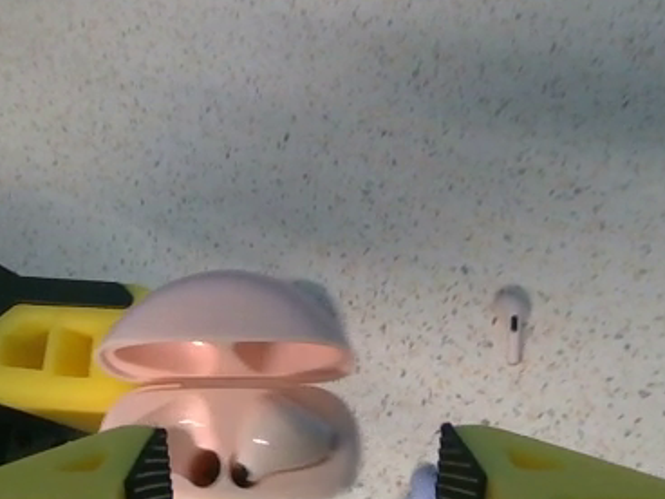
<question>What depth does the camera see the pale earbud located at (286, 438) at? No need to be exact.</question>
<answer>12 centimetres.</answer>
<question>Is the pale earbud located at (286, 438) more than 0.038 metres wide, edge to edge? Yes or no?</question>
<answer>No.</answer>
